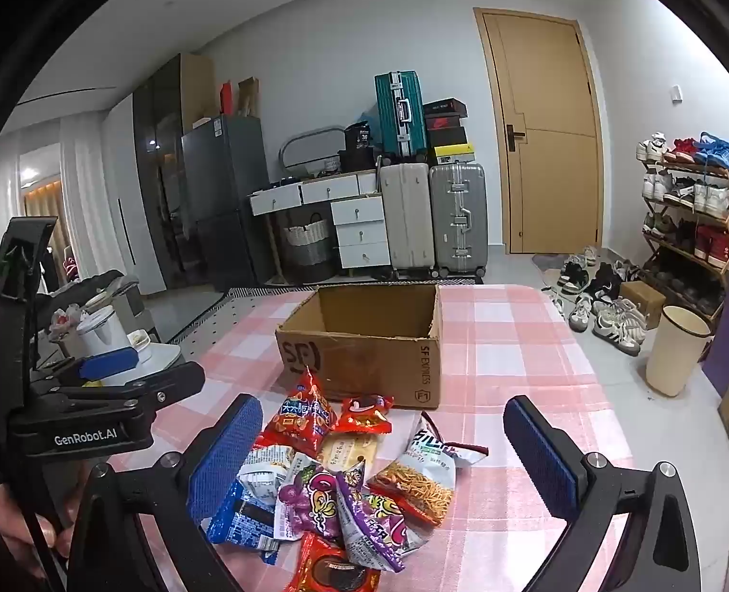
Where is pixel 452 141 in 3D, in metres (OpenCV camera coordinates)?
(0.564, -1.045, 1.710)

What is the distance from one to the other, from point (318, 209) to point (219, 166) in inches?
34.78

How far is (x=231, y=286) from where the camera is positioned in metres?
2.358

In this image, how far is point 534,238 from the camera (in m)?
2.237

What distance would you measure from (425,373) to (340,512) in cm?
16.8

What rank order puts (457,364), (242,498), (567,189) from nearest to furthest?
(242,498)
(457,364)
(567,189)

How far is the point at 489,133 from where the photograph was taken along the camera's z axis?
1.965m

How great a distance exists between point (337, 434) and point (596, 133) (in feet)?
9.905

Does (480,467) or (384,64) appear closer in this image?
(480,467)

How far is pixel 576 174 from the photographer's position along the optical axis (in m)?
1.933

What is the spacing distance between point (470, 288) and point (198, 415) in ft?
1.902

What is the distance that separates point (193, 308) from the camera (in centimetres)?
216.7

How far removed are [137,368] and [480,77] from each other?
9.099 ft

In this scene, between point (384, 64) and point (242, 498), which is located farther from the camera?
point (384, 64)

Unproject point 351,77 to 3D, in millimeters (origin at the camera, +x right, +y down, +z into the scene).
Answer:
(-141, -1808, 1930)

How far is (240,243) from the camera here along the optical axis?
2157mm

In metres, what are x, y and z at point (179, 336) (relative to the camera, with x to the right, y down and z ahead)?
(-1.283, 0.253, 1.730)

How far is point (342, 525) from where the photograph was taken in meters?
0.162

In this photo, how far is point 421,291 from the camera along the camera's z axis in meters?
0.422

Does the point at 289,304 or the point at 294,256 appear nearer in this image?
the point at 289,304

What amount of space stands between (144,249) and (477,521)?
347.6 cm

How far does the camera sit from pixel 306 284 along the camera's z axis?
215.6cm

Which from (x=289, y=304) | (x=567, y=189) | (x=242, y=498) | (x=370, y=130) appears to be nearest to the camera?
(x=242, y=498)
